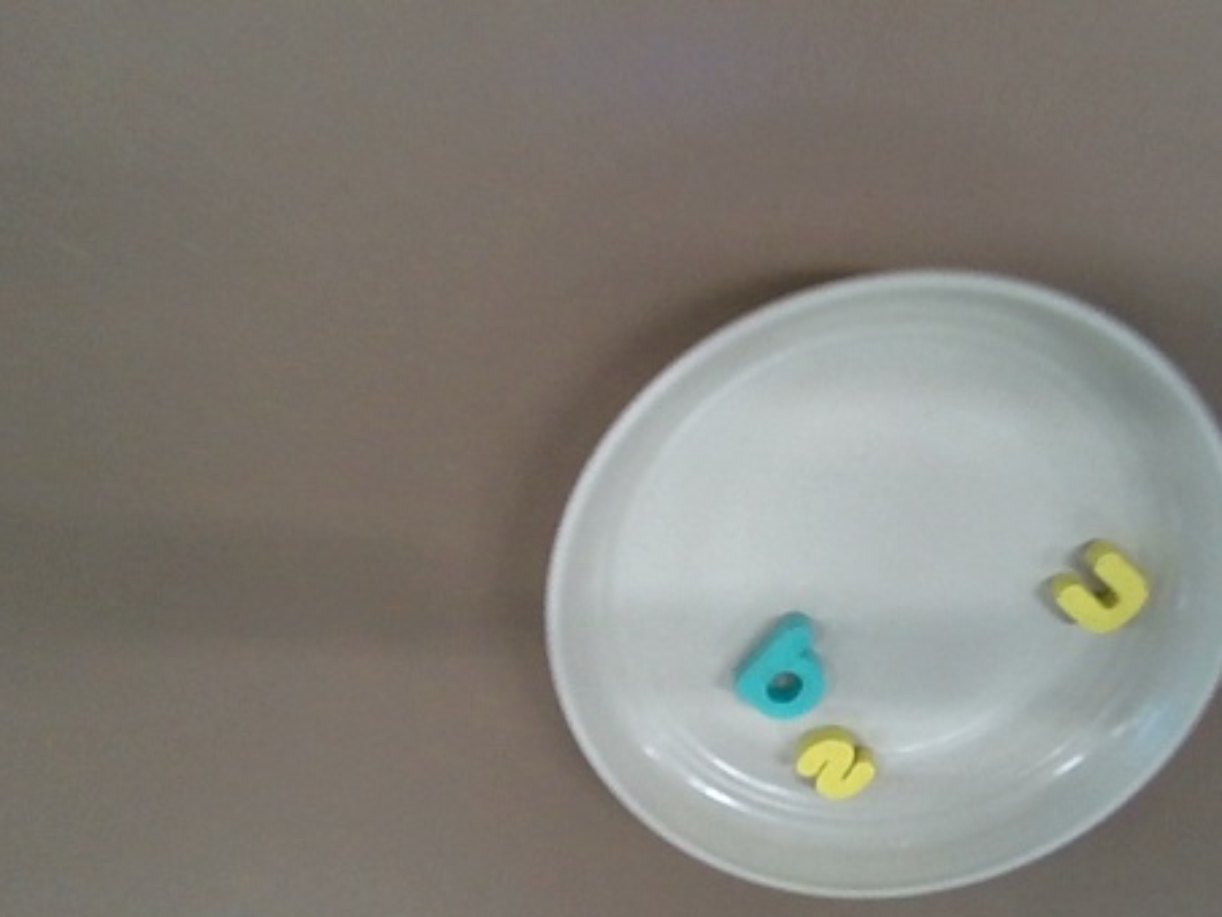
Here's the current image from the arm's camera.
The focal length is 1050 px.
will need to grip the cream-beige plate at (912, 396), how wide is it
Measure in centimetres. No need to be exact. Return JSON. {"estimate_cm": 20}
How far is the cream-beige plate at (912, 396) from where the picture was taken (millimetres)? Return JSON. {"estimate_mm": 287}
